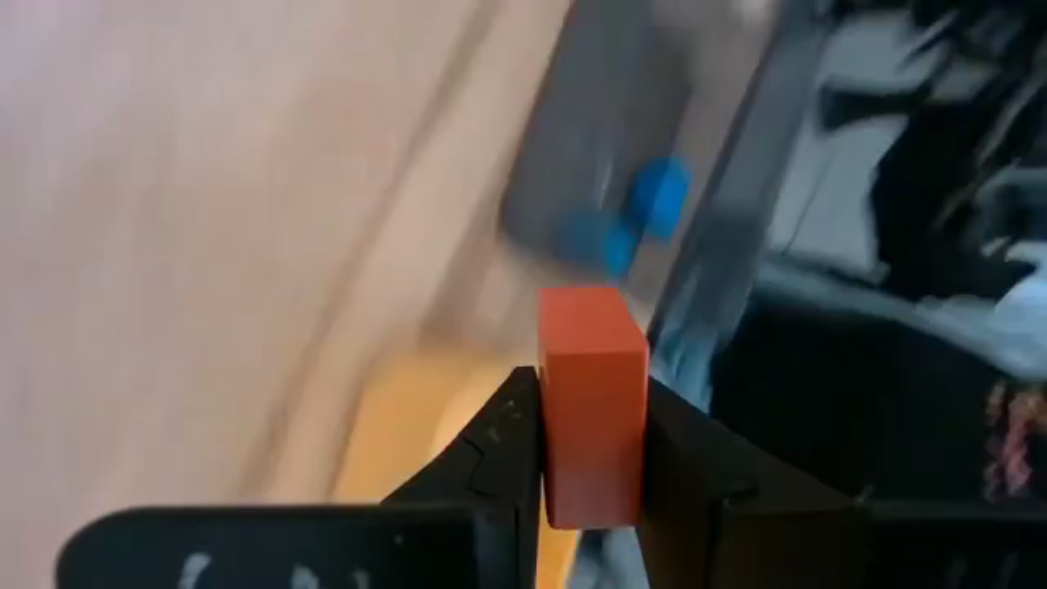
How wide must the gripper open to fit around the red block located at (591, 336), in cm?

1.5 centimeters

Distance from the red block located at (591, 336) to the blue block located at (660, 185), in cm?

26.7 centimeters

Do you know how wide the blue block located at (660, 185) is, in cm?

3.3 centimeters

